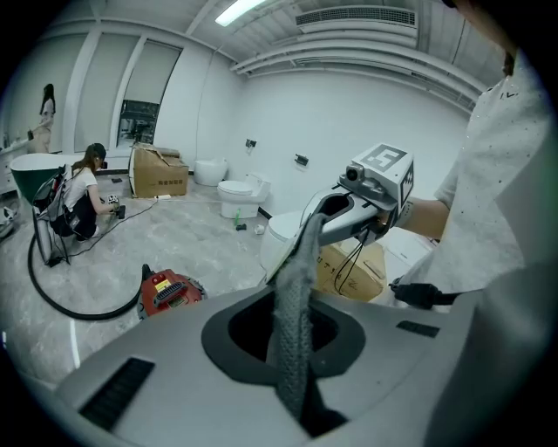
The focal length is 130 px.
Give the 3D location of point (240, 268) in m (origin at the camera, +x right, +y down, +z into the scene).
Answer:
(-0.342, 0.439, 1.167)

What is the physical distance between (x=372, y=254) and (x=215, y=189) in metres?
2.70

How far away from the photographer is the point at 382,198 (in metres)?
0.14

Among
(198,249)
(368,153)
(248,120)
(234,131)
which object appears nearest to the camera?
(368,153)

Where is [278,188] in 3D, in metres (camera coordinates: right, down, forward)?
(0.027, -0.521, 2.014)

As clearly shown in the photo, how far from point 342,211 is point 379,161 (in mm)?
94

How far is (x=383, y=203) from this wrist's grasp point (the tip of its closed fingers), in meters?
0.15

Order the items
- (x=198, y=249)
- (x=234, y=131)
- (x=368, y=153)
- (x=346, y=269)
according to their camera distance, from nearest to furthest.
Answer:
(x=368, y=153) → (x=346, y=269) → (x=198, y=249) → (x=234, y=131)

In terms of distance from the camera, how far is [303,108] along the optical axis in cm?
154.4

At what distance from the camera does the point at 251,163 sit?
90.61 inches

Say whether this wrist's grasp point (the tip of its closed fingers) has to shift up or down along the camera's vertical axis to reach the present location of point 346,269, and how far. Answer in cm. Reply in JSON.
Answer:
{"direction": "down", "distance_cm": 23.2}

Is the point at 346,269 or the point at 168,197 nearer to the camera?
the point at 346,269

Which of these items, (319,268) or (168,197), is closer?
(319,268)

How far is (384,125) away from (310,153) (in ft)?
3.17

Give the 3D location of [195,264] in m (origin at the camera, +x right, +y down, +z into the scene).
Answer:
(-0.696, 0.367, 1.000)

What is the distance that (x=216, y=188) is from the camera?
100.94 inches

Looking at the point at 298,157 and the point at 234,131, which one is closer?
the point at 298,157

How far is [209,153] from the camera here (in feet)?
8.70

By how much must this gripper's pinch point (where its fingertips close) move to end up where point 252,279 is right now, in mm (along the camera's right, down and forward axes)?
(-226, 468, 998)

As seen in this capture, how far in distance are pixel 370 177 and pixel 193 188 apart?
105.68 inches

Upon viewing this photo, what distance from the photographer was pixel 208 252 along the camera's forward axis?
116.8cm

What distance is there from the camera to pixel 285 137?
71.12 inches

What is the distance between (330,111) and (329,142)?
1.487ft

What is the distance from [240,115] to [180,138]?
134.4 centimetres

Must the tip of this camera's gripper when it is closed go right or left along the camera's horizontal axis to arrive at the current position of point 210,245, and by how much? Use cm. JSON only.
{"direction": "left", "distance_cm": 68.5}

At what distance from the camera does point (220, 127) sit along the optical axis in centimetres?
246.2

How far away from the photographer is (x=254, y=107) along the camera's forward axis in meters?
2.08
